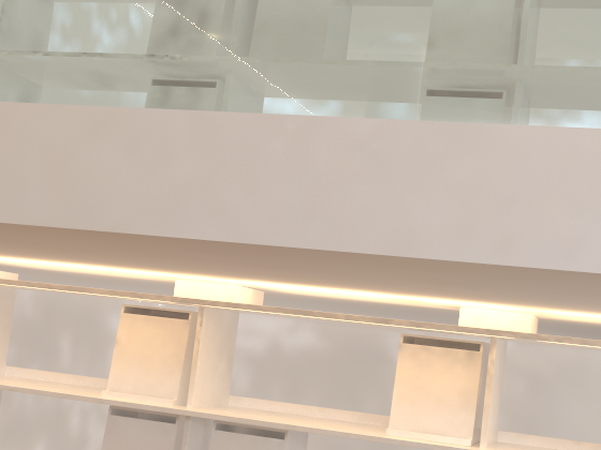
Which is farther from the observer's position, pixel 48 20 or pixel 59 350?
pixel 59 350

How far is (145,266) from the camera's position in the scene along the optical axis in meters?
2.58

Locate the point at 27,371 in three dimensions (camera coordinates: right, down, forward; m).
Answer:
(-0.97, 0.52, 3.43)

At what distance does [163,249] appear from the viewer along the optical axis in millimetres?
1918

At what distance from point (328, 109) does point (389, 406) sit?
539 centimetres

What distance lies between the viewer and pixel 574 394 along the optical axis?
6453 mm

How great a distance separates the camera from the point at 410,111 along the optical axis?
5.42 feet

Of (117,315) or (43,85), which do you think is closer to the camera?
(43,85)

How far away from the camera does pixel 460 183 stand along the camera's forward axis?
4.91 feet

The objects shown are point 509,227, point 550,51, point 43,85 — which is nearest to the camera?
point 509,227

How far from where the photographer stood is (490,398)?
263 cm

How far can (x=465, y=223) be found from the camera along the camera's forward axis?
1485 millimetres

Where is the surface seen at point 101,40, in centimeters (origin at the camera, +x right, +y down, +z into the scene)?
(-38, -35, 187)

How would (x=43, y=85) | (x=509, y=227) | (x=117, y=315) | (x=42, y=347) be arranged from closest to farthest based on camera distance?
(x=509, y=227)
(x=43, y=85)
(x=42, y=347)
(x=117, y=315)

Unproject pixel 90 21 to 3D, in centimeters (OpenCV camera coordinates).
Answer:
(-40, -39, 188)

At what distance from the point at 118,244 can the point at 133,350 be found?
116 cm

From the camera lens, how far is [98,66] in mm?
1860

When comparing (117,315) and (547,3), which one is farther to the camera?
(117,315)

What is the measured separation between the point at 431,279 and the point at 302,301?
1907mm

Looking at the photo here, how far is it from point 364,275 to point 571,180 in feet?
2.16

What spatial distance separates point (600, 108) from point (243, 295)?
163 centimetres

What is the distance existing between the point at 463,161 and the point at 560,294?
53 centimetres

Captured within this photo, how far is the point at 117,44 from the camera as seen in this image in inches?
73.0
